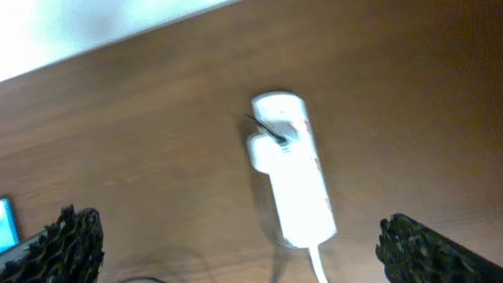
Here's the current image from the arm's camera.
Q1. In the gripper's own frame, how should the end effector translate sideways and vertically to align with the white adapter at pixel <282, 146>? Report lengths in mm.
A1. The alignment correction needed for the white adapter at pixel <282, 146> in the tool frame is 45 mm right and 123 mm down.

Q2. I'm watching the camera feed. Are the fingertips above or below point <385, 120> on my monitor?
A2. The fingertips appear below point <385, 120> in the image.

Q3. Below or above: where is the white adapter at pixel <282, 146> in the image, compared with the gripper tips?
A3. The white adapter at pixel <282, 146> appears above the gripper tips in the image.

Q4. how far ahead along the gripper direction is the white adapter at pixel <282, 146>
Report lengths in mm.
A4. 261 mm from the fingertips.

